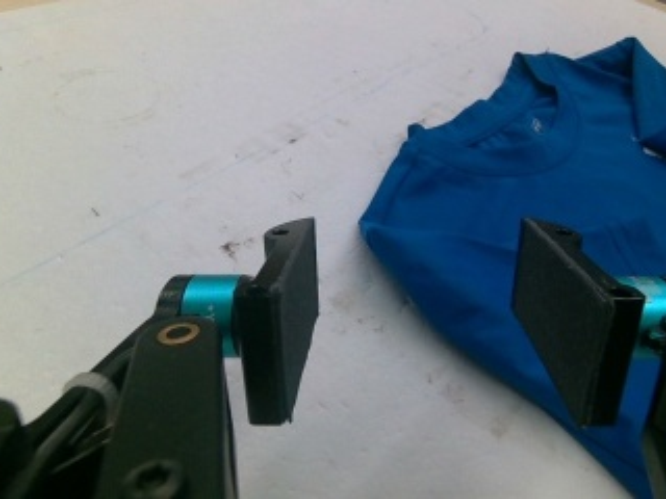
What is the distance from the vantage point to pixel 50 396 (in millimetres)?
144

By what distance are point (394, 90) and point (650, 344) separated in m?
0.231

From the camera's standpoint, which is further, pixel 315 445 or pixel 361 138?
pixel 361 138

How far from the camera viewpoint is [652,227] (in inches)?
8.04

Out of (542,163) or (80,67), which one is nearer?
(542,163)

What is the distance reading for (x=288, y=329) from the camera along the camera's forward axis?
0.085m

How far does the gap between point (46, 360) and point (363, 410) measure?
102 mm

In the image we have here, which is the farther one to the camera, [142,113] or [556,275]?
[142,113]

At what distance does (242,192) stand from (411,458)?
0.431 ft

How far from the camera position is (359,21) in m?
0.334

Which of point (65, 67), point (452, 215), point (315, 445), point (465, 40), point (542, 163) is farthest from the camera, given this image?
point (465, 40)

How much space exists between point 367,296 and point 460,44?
241 millimetres

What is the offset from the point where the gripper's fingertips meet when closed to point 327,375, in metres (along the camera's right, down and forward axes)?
(-0.022, 0.040, 0.042)

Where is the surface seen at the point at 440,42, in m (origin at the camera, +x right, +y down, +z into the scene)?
(0.079, -0.152, 0.323)

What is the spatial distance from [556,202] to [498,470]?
13.4cm

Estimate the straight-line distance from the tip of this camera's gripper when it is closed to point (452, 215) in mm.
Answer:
101

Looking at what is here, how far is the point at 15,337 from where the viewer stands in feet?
0.513

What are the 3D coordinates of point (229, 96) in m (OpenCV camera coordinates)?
(-0.056, -0.085, 0.256)

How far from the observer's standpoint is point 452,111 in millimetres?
264

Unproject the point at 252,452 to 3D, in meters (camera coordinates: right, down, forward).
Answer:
(-0.023, 0.060, 0.136)

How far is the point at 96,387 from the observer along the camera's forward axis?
7.1 centimetres

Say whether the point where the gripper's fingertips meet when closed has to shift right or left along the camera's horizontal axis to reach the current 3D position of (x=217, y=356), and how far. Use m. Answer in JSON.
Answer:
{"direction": "left", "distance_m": 0.038}

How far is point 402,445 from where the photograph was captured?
5.43 inches

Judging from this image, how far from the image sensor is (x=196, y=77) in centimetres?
26.7

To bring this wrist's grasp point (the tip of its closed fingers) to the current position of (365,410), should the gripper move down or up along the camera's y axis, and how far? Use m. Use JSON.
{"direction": "down", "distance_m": 0.050}

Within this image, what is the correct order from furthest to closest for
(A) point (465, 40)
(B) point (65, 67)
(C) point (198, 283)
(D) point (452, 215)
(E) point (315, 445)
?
(A) point (465, 40) → (B) point (65, 67) → (D) point (452, 215) → (E) point (315, 445) → (C) point (198, 283)

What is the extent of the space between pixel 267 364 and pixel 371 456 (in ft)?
0.236
